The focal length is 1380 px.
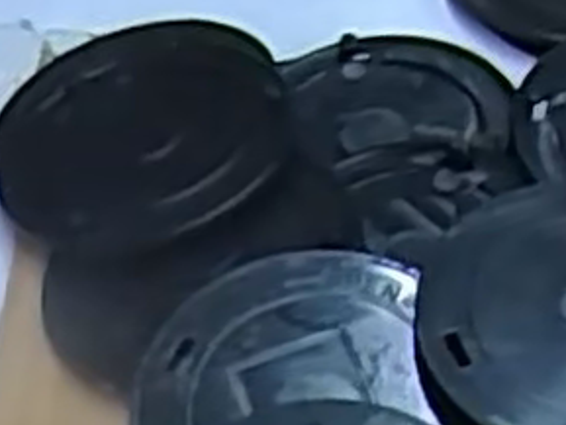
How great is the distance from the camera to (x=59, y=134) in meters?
0.314

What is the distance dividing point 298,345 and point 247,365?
1.0cm

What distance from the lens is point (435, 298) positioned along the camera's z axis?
0.842 ft

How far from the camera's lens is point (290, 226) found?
282 millimetres

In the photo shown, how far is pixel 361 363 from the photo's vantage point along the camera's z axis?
0.253 metres

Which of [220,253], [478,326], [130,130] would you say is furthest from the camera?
[130,130]

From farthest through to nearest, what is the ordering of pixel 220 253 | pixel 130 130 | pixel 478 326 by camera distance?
pixel 130 130, pixel 220 253, pixel 478 326

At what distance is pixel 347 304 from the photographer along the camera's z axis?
263 mm

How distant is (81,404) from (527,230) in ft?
0.305

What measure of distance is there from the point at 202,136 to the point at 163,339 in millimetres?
58

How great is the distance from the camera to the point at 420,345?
251 millimetres

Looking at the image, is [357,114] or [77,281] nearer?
[77,281]

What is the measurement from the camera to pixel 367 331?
258 millimetres

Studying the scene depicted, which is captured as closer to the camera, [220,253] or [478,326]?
[478,326]

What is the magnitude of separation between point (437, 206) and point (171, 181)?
0.056m

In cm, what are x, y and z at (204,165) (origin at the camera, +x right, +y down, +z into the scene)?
(-1.7, -1.0, 29.4)

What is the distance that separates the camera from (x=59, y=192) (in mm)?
295

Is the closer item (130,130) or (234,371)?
(234,371)

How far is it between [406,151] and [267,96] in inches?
1.29

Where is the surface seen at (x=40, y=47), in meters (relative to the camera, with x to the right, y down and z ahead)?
(-0.062, -0.042, 0.355)

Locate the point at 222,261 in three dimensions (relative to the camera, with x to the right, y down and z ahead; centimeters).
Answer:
(-1.2, 1.0, 27.5)

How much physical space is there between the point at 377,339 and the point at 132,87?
3.95 inches

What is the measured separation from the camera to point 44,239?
29.1 centimetres
